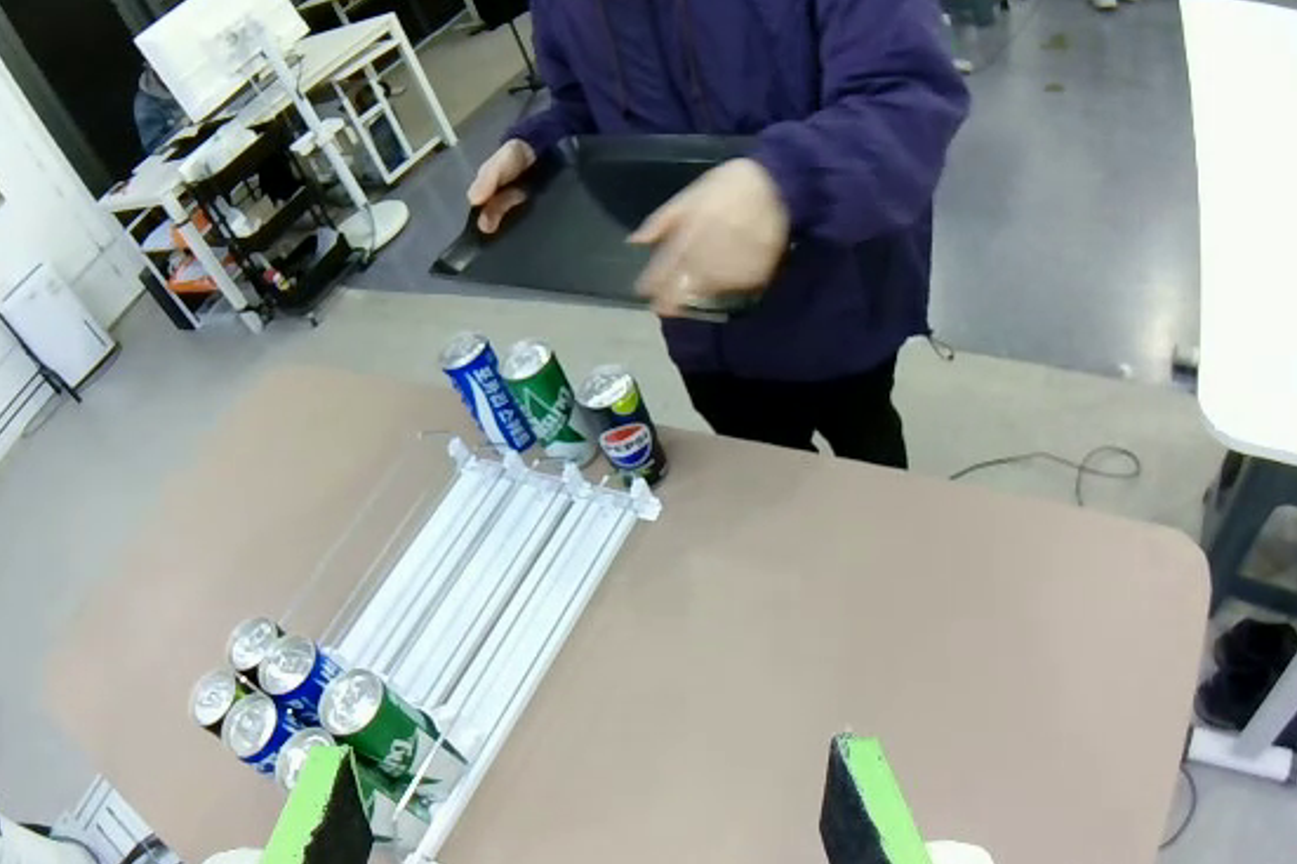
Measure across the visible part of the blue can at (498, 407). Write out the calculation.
Real span ≈ 13.5 cm
Endpoints: (454, 337), (524, 449)
Span in the image = sqrt((524 - 454)^2 + (449 - 337)^2) = 132 px
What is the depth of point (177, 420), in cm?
303.5
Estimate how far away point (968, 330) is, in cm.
200.1
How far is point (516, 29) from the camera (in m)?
4.268
